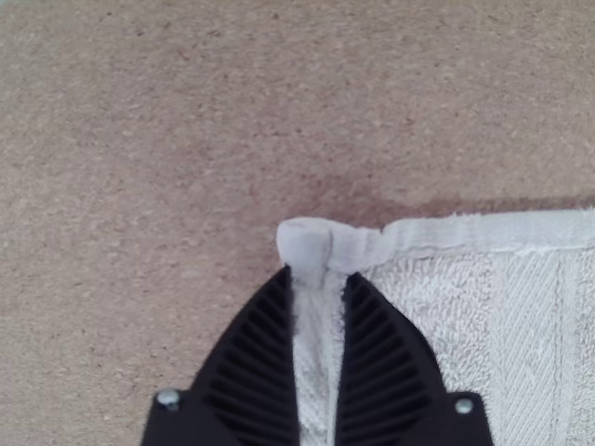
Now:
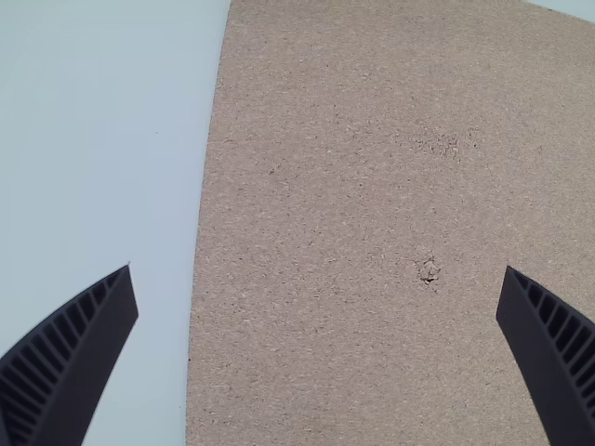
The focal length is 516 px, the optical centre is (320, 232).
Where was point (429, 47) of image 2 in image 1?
[243, 120]
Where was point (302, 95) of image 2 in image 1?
[30, 319]
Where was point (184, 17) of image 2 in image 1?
out of view
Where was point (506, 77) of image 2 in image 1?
[458, 140]
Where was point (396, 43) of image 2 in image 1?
[163, 135]
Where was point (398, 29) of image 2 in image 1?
[162, 92]
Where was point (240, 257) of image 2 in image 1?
out of view
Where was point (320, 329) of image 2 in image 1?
out of view
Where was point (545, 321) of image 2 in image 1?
on the gripper
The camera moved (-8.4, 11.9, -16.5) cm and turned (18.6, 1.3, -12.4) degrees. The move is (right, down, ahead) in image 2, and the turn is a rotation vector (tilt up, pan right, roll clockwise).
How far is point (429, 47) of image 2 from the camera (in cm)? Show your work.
Match in image 1: (243, 120)
Lens distortion: too large to triangulate
Estimated depth ~ 28.5 cm
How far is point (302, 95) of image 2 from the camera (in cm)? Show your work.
Match in image 1: (30, 319)
Lens distortion: too large to triangulate
Estimated depth ~ 27.5 cm
